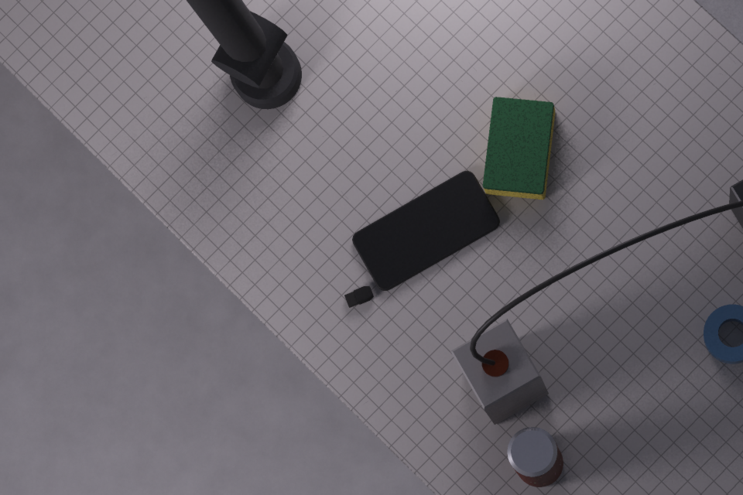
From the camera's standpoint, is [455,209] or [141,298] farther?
[141,298]

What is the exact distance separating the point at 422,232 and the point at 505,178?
0.115m

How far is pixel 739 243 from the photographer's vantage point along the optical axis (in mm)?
2882

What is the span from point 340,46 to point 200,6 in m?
0.387

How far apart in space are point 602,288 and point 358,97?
0.357 metres

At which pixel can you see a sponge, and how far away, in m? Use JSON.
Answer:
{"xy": [518, 148], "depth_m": 2.896}

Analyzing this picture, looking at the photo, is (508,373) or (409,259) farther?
(409,259)

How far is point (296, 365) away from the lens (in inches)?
149.57

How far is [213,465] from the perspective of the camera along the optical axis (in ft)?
12.427

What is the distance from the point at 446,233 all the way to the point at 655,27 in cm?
33.5

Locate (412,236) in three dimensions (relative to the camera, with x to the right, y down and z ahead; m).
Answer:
(0.047, -0.013, 2.921)

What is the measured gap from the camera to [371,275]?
2.921 meters

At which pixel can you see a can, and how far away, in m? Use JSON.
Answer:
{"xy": [535, 456], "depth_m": 2.733}

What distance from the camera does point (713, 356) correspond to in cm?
285.6

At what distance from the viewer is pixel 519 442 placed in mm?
2738

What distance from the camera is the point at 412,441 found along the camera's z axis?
288.8 cm

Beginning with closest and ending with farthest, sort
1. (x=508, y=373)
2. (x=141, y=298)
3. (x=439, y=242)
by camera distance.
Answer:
(x=508, y=373)
(x=439, y=242)
(x=141, y=298)

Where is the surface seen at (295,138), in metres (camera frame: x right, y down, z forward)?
(-0.088, -0.126, 2.967)

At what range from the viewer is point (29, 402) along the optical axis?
3839 mm
